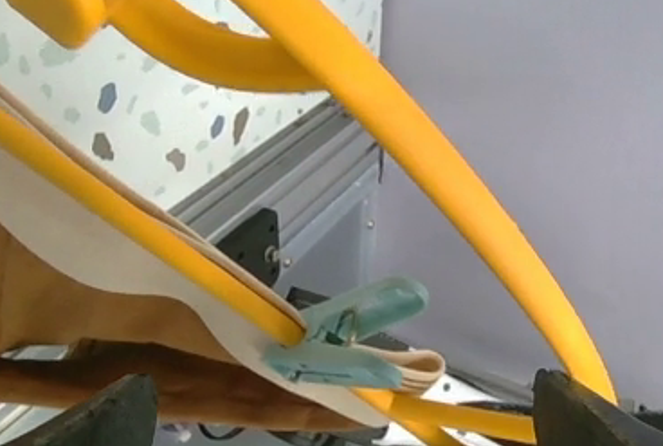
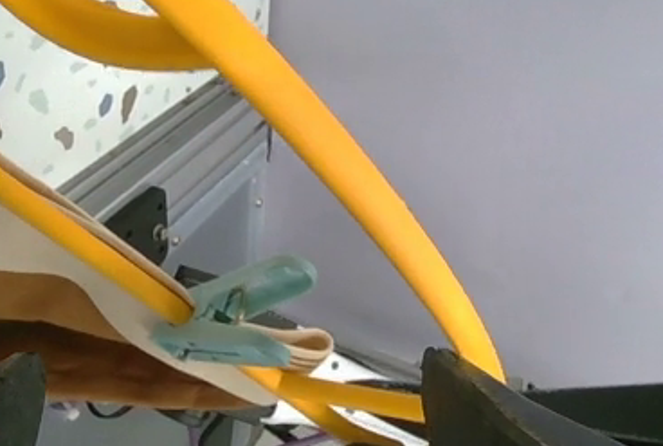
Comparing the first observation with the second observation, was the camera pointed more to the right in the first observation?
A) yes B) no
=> B
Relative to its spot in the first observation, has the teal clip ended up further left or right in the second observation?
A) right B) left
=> B
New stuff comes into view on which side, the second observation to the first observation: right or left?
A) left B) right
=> A
